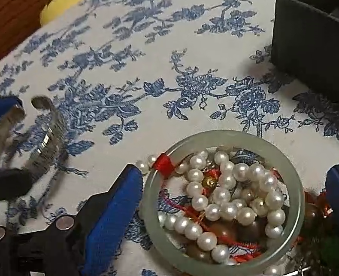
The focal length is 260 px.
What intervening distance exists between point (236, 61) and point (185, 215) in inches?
4.52

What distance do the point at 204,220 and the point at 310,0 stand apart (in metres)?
0.158

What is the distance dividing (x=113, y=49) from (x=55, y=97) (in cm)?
6.4

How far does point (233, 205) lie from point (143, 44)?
154 millimetres

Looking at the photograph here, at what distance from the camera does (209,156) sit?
0.431 feet

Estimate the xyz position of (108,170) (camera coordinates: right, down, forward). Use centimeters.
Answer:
(-3.6, 1.9, 15.3)

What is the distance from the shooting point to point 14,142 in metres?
0.183

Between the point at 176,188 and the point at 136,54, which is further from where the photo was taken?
the point at 136,54

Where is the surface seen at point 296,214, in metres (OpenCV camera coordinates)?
(0.050, 0.033, 0.098)

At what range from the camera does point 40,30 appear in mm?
269

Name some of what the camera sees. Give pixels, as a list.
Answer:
- jade bangle [222,201]

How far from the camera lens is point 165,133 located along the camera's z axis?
0.518 ft

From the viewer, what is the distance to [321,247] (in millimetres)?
90

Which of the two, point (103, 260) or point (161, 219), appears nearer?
point (103, 260)

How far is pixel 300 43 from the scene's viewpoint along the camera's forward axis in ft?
0.431

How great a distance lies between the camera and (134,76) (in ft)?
0.624

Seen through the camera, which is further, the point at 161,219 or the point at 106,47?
the point at 106,47

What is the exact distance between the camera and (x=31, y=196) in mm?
155
